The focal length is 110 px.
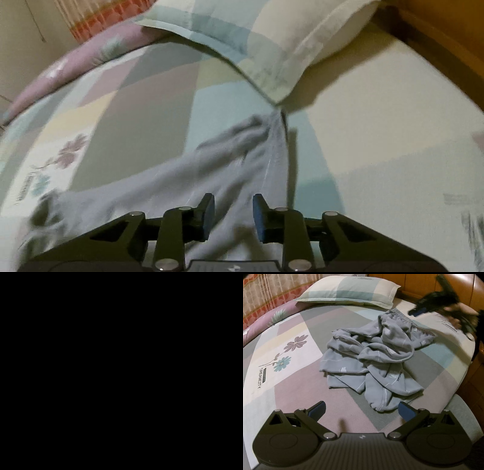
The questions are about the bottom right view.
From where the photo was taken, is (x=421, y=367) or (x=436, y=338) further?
(x=436, y=338)

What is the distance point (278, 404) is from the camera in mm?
207

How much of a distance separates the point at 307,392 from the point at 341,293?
0.61 metres

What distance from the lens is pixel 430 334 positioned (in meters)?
0.32

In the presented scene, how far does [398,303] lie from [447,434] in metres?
0.79

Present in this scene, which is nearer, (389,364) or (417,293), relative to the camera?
(389,364)

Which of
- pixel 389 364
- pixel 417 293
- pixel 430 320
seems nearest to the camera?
pixel 389 364

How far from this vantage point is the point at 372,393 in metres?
0.20

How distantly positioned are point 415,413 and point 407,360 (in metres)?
0.20

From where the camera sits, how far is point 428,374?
244mm

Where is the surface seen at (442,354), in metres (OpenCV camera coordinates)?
(0.252, -0.069, 0.287)

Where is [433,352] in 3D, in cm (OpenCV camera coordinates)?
(21.8, -7.1, 29.1)

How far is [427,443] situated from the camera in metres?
0.05

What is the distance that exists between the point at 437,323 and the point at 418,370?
1.234ft

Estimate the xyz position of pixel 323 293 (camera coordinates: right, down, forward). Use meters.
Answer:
(-0.254, -0.536, 0.557)

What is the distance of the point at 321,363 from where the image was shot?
0.25 metres

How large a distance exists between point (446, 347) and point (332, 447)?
42.3cm

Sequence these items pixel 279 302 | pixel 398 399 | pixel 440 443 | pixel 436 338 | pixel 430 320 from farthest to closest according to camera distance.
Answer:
pixel 279 302 → pixel 430 320 → pixel 436 338 → pixel 398 399 → pixel 440 443

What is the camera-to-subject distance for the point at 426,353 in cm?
29.0

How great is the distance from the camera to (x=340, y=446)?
5.1 centimetres

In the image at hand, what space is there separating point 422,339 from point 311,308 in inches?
29.74

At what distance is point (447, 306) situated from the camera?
204 mm

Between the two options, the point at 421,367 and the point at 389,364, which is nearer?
the point at 389,364
